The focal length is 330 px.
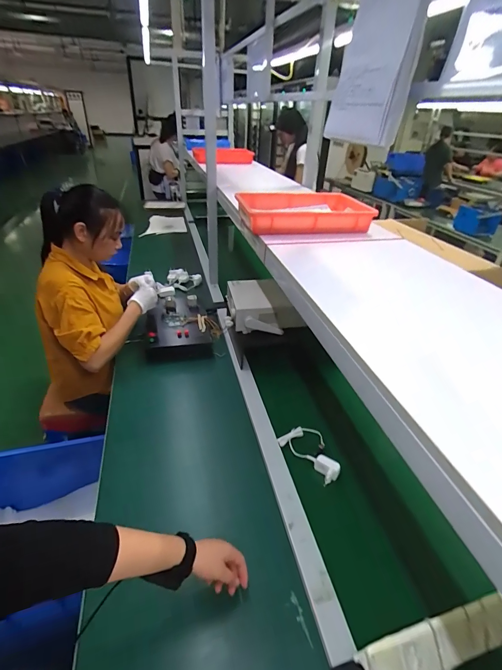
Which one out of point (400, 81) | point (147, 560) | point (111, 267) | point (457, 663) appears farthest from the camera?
point (111, 267)

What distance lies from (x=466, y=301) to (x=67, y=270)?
106.5cm

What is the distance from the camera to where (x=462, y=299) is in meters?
0.708

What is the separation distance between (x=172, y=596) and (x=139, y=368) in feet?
2.128

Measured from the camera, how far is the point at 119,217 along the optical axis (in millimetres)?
1015

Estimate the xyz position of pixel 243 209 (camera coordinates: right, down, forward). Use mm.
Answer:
(-23, -387, 1026)

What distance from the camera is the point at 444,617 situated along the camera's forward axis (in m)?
0.559

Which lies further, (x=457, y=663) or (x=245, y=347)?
(x=245, y=347)

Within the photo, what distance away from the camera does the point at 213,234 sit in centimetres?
157.3

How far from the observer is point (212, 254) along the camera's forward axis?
160.3cm

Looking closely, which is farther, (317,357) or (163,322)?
(163,322)

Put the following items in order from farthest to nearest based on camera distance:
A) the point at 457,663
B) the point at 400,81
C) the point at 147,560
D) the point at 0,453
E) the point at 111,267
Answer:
the point at 111,267 → the point at 0,453 → the point at 400,81 → the point at 457,663 → the point at 147,560

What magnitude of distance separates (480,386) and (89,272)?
43.96 inches

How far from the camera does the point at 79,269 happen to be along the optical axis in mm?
1054

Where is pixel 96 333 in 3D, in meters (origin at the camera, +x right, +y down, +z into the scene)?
(-0.474, -0.004, 1.023)

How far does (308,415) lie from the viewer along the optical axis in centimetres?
116.9

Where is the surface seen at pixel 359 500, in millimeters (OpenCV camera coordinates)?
(253, 385, 776)

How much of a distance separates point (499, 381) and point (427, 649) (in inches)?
18.71

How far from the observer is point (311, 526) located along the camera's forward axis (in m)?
0.781

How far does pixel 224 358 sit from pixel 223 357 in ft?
0.033

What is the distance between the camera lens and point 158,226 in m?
2.355

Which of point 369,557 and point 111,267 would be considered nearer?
point 369,557

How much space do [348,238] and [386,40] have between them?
397 millimetres
